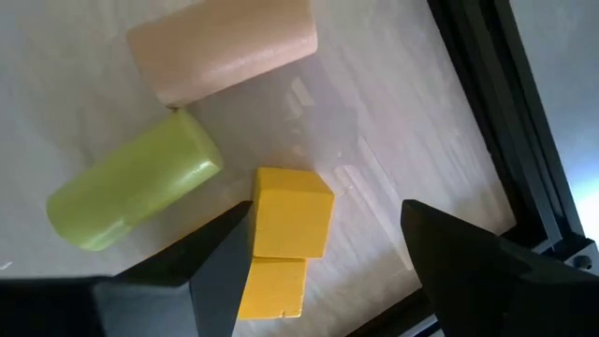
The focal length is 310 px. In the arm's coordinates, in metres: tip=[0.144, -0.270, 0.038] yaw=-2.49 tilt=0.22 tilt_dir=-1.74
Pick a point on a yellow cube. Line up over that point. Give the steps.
Yellow cube: pixel (291, 212)
Spot straight below the gripper: (317, 205)
Error right in the image: about -0.010 m
Error up in the image: about -0.002 m
Image right, in the arm's axes = (cos(yaw), sin(yaw)) = (cos(-2.49), sin(-2.49)) = (-0.795, -0.606)
Image up, in the arm's axes = (-sin(yaw), cos(yaw)) = (0.606, -0.795)
Move = error right * image right + error up * image up = -0.010 * (-0.795, -0.606) + (-0.002) * (0.606, -0.795) = (0.007, 0.008) m
Target = tip + move = (0.144, -0.270) + (0.007, 0.008) = (0.151, -0.262) m
Distance to move = sqrt(0.007^2 + 0.008^2) = 0.011 m
Lined up before the move (within 0.02 m)? 0.011 < 0.02, so yes
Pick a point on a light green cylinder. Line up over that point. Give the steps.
Light green cylinder: pixel (131, 195)
Spot straight below the gripper: (317, 205)
Error right in the image: about -0.071 m
Error up in the image: about 0.008 m
Image right, in the arm's axes = (cos(yaw), sin(yaw)) = (cos(-2.49), sin(-2.49)) = (-0.795, -0.606)
Image up, in the arm's axes = (-sin(yaw), cos(yaw)) = (0.606, -0.795)
Move = error right * image right + error up * image up = -0.071 * (-0.795, -0.606) + 0.008 * (0.606, -0.795) = (0.061, 0.037) m
Target = tip + move = (0.144, -0.270) + (0.061, 0.037) = (0.205, -0.233) m
Distance to move = sqrt(0.061^2 + 0.037^2) = 0.071 m
Lined up before the move (within 0.02 m)? 0.071 >= 0.02, so no
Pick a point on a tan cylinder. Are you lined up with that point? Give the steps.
Tan cylinder: pixel (220, 47)
Spot straight below the gripper: (317, 205)
Error right in the image: about -0.036 m
Error up in the image: about 0.060 m
Image right, in the arm's axes = (cos(yaw), sin(yaw)) = (cos(-2.49), sin(-2.49)) = (-0.795, -0.606)
Image up, in the arm's axes = (-sin(yaw), cos(yaw)) = (0.606, -0.795)
Move = error right * image right + error up * image up = -0.036 * (-0.795, -0.606) + 0.060 * (0.606, -0.795) = (0.065, -0.026) m
Target = tip + move = (0.144, -0.270) + (0.065, -0.026) = (0.209, -0.296) m
Distance to move = sqrt(0.065^2 + (-0.026)^2) = 0.070 m
Lined up (within 0.02 m)? 0.070 >= 0.02, so no
